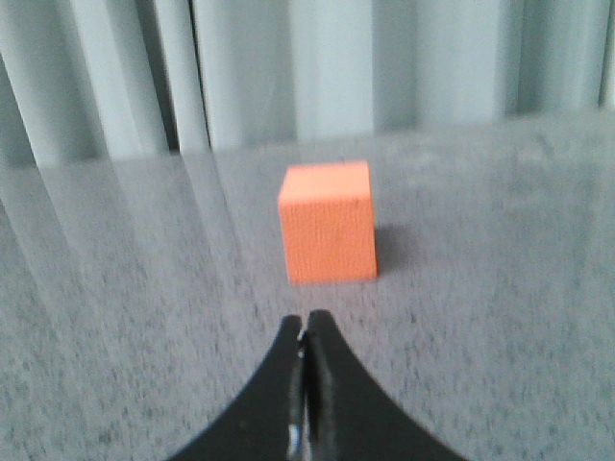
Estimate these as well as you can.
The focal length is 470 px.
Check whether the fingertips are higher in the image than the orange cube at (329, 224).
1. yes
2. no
2.
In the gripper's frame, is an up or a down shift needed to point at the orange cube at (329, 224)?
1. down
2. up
1.
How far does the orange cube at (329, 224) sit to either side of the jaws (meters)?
Right by 0.011m
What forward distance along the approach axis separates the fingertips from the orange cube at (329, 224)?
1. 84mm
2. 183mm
2.
